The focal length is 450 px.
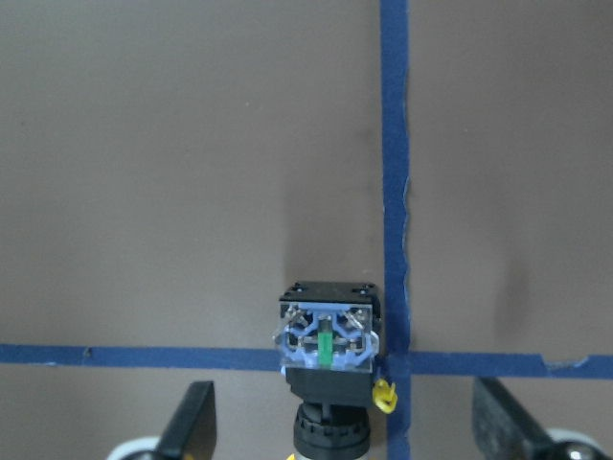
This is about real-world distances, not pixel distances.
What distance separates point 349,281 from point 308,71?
0.08m

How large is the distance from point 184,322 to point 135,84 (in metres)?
0.10

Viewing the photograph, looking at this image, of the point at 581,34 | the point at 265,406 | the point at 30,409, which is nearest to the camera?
the point at 581,34

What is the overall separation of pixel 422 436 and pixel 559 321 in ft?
0.23

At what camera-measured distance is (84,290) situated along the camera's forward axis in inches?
7.79

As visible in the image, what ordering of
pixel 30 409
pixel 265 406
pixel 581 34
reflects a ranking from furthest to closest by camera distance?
pixel 30 409
pixel 265 406
pixel 581 34

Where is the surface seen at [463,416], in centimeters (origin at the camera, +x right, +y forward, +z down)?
(6.2, 17.8, 7.4)

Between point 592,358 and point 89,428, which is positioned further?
point 89,428

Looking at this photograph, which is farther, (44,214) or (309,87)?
(44,214)

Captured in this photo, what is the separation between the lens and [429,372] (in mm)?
178

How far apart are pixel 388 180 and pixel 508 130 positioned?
4.5 centimetres

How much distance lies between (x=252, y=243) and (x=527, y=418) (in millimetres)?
112

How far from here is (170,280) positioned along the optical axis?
19.0cm

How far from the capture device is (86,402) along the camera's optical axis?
207 millimetres

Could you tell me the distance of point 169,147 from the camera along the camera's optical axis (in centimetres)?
18.1

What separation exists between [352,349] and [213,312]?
6.7cm

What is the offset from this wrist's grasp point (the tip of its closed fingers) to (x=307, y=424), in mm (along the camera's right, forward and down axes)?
(-12, 1, 12)

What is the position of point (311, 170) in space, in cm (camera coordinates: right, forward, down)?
(0.2, 17.2, -2.4)

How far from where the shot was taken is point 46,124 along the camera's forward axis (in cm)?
18.8

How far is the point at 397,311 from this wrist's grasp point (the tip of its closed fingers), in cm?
3.8

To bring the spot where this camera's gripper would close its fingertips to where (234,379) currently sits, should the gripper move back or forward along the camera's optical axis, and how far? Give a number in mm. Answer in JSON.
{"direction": "forward", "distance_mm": 32}

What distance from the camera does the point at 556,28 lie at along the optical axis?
150 millimetres

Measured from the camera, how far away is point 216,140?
177 mm

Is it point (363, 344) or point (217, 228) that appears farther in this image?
point (217, 228)

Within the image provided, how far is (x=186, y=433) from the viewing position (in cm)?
11.5

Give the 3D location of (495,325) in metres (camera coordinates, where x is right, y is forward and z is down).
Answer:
(0.072, 0.170, 0.036)

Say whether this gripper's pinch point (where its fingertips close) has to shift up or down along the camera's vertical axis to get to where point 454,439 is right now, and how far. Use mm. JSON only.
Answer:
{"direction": "down", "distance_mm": 27}
